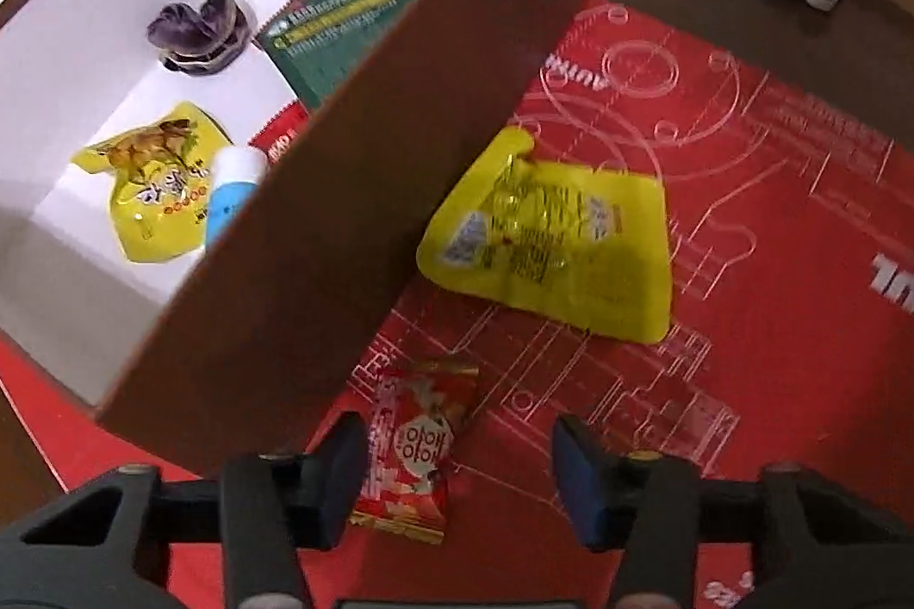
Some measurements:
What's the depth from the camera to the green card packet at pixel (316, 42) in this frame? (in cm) 30.8 centimeters.
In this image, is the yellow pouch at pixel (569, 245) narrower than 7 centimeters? No.
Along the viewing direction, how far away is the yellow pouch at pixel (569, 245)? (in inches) 10.2 inches.
